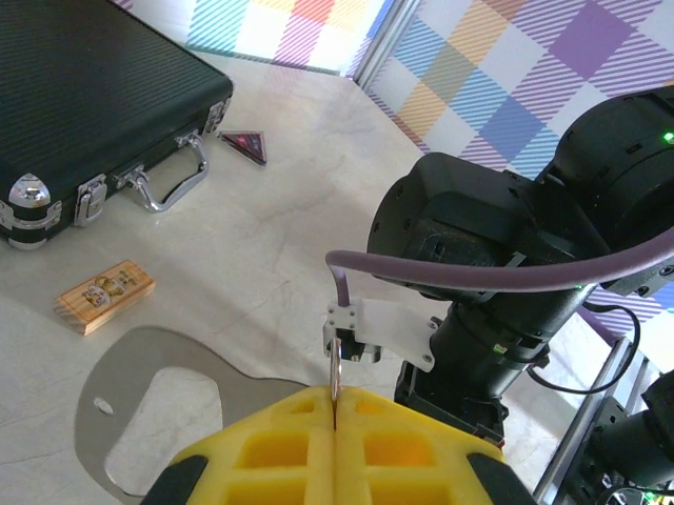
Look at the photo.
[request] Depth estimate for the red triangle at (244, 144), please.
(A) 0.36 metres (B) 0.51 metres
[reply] B
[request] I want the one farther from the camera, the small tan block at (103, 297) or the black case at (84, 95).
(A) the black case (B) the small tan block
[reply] A
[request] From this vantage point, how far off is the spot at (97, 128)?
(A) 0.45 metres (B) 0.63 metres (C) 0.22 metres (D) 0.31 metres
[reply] D
